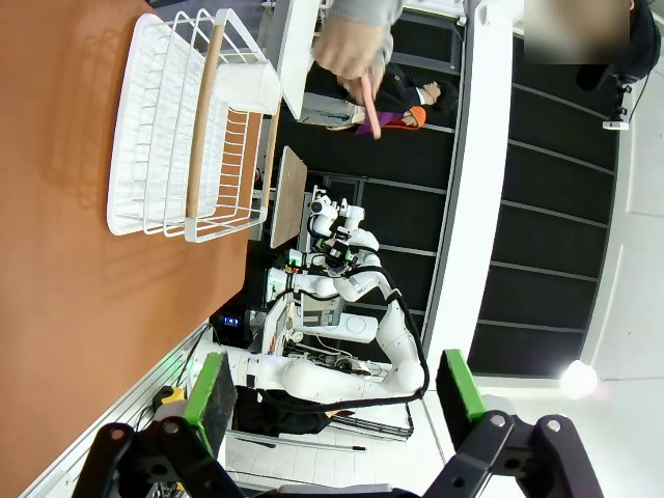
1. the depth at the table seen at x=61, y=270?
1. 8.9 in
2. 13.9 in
2.
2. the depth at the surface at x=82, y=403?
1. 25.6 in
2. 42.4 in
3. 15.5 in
3.
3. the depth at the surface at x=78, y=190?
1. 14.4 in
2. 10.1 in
1.
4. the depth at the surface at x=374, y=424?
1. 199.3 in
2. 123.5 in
2.
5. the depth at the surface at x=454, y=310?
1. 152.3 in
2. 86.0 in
1.
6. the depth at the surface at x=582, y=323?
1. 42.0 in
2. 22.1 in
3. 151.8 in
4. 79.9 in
3.
